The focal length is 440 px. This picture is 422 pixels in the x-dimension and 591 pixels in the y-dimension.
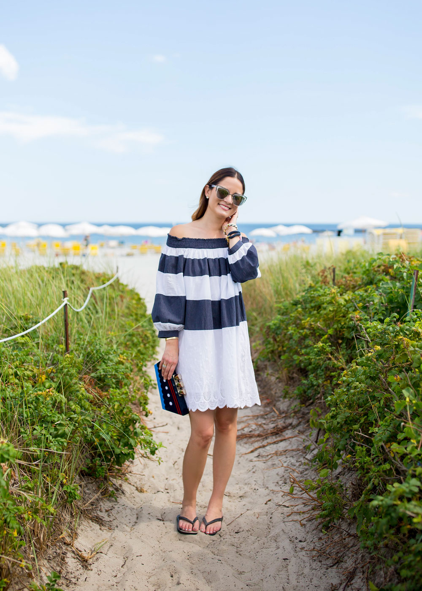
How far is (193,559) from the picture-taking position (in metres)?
2.29

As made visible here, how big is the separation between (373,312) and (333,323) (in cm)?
51

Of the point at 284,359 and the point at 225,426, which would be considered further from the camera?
the point at 284,359

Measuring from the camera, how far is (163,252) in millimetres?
2469

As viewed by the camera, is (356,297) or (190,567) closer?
(190,567)

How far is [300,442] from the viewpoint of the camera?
3443 millimetres

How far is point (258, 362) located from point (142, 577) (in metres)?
3.07

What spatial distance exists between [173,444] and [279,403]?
44.4 inches

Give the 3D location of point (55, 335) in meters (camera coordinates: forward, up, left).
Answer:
(3.33, -0.31, 1.19)

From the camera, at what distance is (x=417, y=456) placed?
148 centimetres

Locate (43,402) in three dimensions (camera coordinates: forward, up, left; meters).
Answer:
(2.27, -0.56, 0.87)

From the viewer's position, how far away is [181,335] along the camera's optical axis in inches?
95.9

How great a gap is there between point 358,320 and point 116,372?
1771 mm

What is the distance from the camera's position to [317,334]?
12.1ft

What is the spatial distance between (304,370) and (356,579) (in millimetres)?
2292

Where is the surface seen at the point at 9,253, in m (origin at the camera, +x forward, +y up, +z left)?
(5.05, 0.49, 2.34)

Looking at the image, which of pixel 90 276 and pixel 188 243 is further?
pixel 90 276

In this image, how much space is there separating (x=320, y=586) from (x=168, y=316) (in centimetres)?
147

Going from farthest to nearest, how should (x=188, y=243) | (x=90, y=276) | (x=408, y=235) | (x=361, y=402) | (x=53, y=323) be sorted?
(x=408, y=235)
(x=90, y=276)
(x=53, y=323)
(x=188, y=243)
(x=361, y=402)

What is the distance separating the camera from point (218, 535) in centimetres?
254

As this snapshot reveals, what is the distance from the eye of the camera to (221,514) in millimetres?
2617

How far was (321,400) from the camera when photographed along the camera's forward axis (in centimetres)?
304

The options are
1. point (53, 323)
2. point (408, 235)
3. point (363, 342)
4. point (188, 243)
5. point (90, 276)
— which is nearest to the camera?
point (188, 243)
